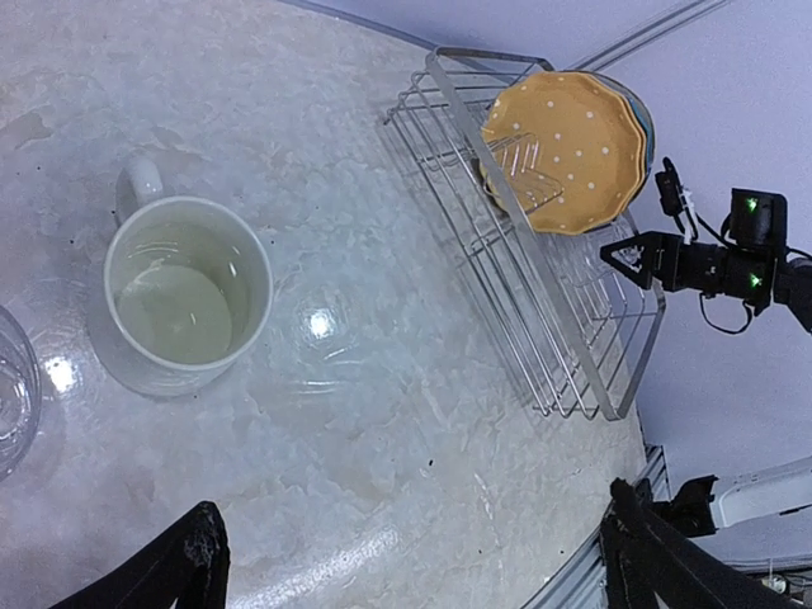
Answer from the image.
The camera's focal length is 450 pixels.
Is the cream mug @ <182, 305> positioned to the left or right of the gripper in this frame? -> I'd say left.
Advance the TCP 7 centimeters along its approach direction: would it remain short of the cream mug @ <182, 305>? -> Yes
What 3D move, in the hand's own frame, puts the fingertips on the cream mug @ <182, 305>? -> It's 14.8 centimeters left, 3.1 centimeters down and 18.0 centimeters forward in the gripper's frame.
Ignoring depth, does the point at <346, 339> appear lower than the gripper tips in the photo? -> No.
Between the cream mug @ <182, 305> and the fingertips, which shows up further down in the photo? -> In the photo, the fingertips appear further down.
